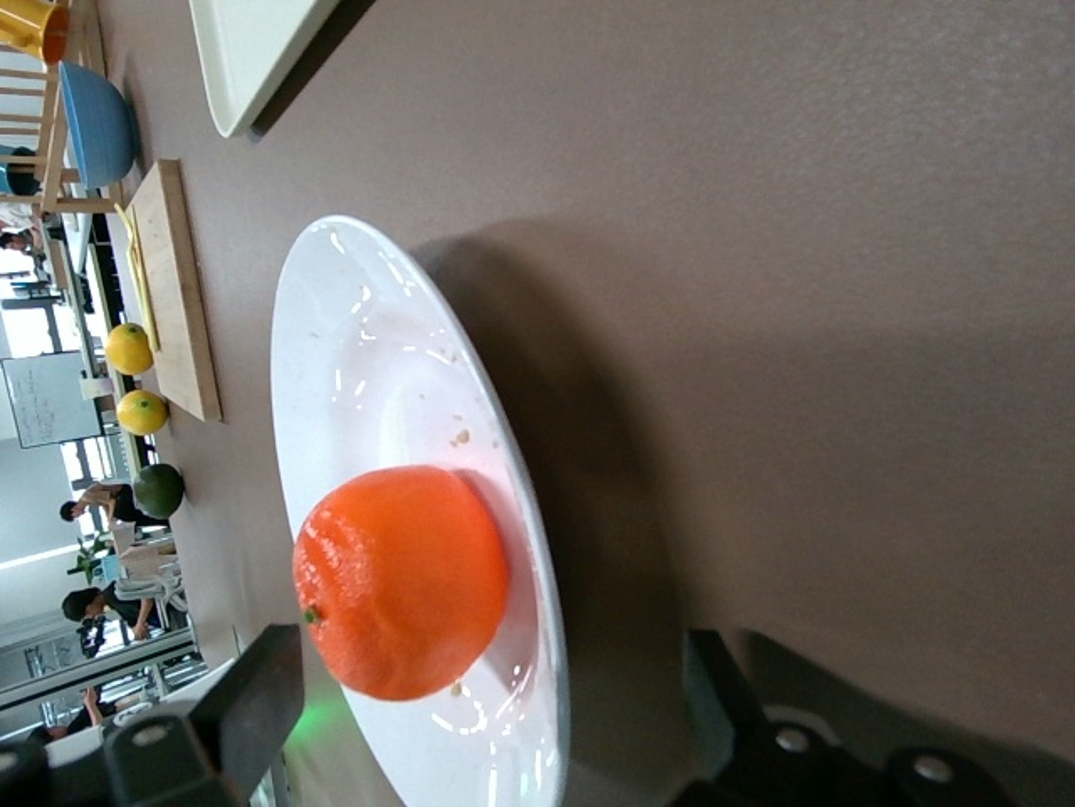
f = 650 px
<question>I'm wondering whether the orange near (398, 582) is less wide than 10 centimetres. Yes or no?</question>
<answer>yes</answer>
